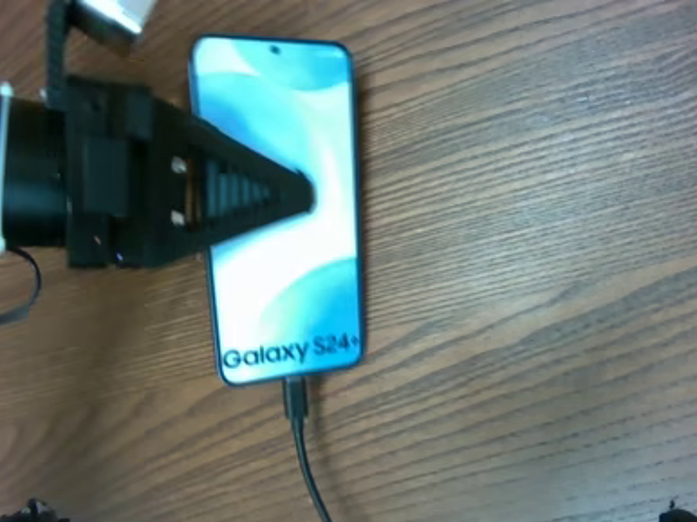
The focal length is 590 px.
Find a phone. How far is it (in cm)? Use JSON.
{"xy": [273, 87], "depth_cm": 26.3}
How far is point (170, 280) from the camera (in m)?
0.350
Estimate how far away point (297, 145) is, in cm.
27.1
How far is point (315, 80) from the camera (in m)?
0.271
